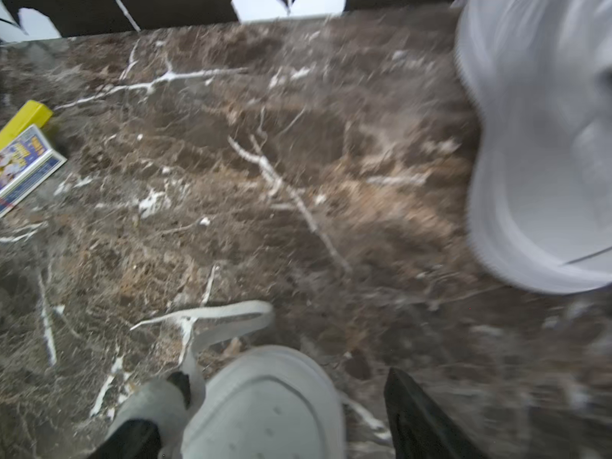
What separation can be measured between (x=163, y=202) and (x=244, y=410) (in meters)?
0.177

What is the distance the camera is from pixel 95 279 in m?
0.208

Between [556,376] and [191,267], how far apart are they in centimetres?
24.3

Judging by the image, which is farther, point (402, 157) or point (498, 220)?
point (402, 157)

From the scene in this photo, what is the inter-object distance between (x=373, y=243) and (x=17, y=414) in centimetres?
29.4

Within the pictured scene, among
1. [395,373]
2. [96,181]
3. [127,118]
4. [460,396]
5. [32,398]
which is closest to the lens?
[395,373]

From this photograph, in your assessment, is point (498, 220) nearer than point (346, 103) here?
Yes

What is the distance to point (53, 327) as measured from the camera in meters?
0.195

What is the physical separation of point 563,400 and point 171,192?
0.303m

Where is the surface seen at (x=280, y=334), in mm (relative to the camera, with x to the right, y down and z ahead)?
(-18, 68, 177)

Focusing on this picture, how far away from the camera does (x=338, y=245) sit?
0.197 m

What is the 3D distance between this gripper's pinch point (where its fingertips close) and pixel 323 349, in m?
0.082

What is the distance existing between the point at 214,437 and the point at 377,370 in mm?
108

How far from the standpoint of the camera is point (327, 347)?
17.1 cm

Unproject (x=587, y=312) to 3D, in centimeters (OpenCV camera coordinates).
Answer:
(16.6, 4.6, 16.6)

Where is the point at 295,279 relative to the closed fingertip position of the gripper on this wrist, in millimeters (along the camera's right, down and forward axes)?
(-1, -18, 97)

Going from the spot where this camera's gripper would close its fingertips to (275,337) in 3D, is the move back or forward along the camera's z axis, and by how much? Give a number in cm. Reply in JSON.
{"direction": "forward", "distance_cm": 8.3}

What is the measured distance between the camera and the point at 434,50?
26.0cm

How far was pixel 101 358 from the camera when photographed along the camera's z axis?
0.597 feet

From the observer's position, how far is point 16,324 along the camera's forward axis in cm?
20.0

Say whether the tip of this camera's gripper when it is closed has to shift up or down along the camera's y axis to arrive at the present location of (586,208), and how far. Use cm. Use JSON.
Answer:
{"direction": "up", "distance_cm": 6.1}

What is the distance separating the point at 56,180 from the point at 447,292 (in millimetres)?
383

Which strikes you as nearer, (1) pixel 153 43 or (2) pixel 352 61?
(2) pixel 352 61

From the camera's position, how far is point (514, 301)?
17.1 centimetres

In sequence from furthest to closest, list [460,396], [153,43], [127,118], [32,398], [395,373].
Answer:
[153,43]
[127,118]
[32,398]
[460,396]
[395,373]

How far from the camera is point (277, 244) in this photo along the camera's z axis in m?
0.202

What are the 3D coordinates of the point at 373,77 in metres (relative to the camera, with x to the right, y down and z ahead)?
(0.063, -0.136, 0.257)
